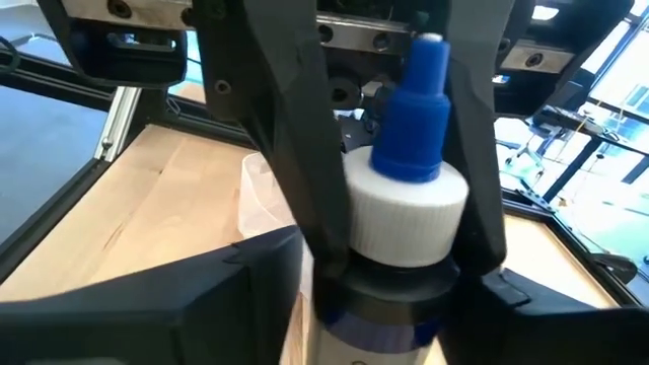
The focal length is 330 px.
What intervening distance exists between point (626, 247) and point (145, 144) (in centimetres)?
376.4

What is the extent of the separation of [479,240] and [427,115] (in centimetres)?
3.0

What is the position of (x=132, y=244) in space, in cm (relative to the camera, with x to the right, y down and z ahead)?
(-18.3, 5.6, 30.1)

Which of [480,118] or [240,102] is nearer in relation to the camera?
[480,118]

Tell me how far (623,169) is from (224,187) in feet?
15.26

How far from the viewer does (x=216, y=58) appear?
9.8cm

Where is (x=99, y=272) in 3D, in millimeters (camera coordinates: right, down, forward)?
(-192, 73, 270)

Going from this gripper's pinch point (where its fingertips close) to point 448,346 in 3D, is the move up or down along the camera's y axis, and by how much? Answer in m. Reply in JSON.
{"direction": "down", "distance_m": 0.022}

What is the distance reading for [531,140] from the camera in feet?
11.83

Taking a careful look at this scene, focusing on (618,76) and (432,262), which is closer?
(432,262)

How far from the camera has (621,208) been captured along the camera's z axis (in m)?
3.56

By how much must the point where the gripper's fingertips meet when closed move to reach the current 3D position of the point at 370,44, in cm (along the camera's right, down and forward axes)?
(0.3, -6.7, 0.4)

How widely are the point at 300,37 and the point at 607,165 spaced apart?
15.344 ft

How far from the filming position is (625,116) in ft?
11.06

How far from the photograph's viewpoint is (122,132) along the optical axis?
0.40m

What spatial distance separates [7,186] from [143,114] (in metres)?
0.18

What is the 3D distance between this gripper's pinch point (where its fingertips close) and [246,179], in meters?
0.33

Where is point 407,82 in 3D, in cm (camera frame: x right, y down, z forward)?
(1.5, -2.0, 6.6)

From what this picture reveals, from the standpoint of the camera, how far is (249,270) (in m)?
0.07

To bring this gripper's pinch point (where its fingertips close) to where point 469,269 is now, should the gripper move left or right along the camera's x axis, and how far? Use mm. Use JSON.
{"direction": "right", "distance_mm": 20}

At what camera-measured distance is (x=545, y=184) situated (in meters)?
3.31

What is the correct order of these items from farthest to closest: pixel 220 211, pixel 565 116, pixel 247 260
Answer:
pixel 565 116 → pixel 220 211 → pixel 247 260

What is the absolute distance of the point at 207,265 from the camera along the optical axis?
6.3 centimetres

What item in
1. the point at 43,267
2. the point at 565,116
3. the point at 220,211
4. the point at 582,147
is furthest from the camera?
the point at 582,147

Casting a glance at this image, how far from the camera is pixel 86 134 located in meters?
0.41

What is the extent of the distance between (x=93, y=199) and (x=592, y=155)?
3.71m
